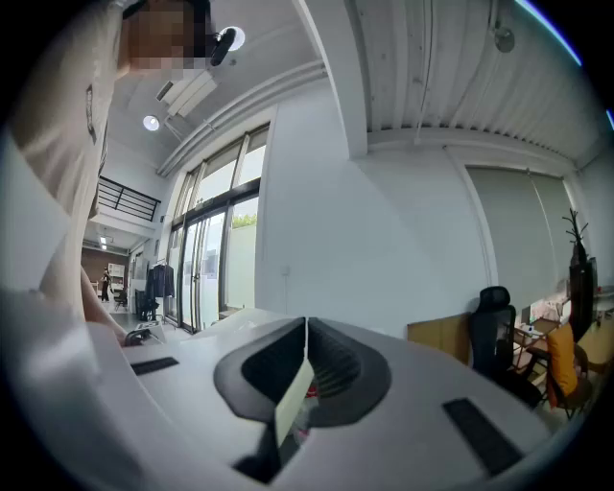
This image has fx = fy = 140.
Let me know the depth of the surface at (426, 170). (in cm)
110.1 cm.

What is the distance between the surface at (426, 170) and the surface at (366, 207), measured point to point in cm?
76.1 cm.

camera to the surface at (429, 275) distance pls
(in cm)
95.4 cm.

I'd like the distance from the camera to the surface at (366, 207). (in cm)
123.6 cm.

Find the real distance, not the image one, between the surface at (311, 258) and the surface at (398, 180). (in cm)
111.3 cm.

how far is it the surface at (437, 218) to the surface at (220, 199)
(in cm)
309.0 cm.

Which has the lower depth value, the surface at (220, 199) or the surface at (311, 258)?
The surface at (311, 258).

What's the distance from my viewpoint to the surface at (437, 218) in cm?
100.5 cm.

